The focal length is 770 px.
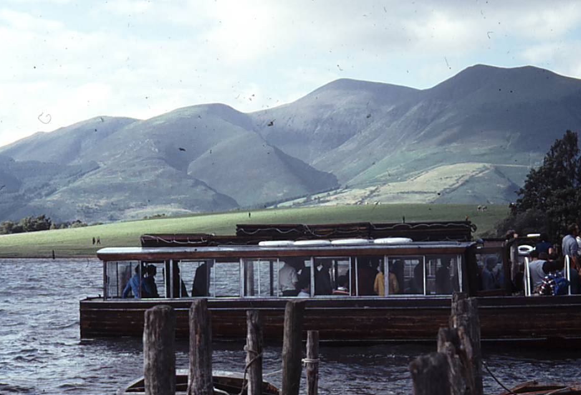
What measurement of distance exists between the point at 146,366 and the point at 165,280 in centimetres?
1897

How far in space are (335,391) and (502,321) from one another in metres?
6.54

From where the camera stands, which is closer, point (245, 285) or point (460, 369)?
point (460, 369)

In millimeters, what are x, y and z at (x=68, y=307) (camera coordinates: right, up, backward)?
(-13258, -6641, -46506)

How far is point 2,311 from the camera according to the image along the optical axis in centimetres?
4543

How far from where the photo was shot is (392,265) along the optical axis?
23918 mm

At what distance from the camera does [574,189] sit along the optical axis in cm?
7159

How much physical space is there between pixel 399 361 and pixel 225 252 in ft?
21.5

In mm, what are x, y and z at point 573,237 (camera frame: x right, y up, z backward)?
(9319, -1324, -24872)

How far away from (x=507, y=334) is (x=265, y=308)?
299 inches

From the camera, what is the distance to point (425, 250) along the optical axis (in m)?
23.1

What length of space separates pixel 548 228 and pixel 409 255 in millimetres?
49170

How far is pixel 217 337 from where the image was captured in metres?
25.3

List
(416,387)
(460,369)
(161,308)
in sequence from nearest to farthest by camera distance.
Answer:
(416,387) < (460,369) < (161,308)

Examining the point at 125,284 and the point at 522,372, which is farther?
the point at 125,284

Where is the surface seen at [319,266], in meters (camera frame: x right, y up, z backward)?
(0.94, -2.23, -24.62)

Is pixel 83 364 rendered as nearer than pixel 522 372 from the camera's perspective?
No

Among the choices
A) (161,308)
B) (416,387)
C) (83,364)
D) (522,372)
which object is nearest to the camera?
(416,387)

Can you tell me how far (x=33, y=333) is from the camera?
3406 cm

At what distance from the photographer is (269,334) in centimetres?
2532

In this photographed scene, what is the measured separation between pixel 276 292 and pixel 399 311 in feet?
13.4

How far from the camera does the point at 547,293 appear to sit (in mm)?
23150

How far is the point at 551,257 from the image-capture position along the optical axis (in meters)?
26.0
